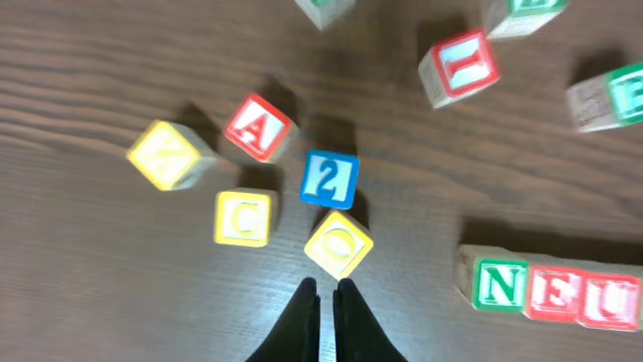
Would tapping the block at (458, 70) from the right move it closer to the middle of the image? yes
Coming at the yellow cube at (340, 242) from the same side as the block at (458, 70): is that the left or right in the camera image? right
